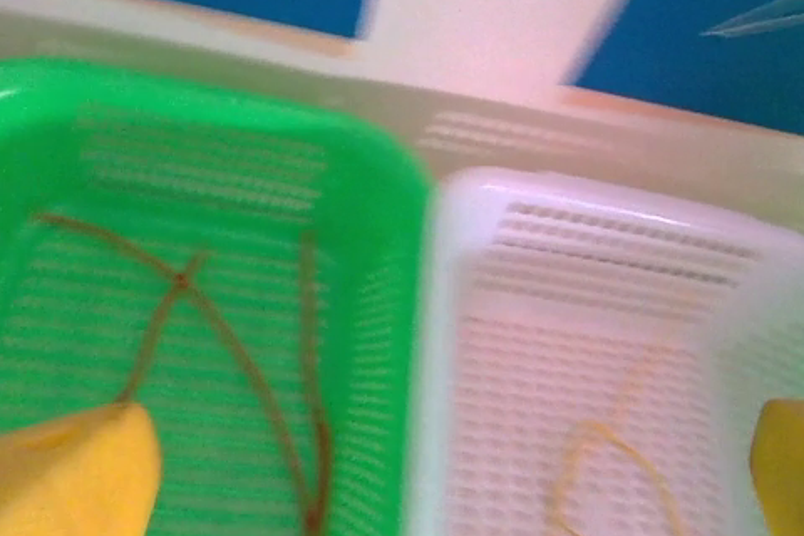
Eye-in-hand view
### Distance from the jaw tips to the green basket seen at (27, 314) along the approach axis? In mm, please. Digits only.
221

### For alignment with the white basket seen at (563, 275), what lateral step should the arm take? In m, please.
0.074 to the right

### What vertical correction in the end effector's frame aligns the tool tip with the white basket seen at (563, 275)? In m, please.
0.161 down

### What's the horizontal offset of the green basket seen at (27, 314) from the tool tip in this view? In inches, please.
9.1 to the left

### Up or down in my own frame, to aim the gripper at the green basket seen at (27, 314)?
down

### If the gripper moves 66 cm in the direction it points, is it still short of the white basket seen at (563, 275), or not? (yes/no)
No

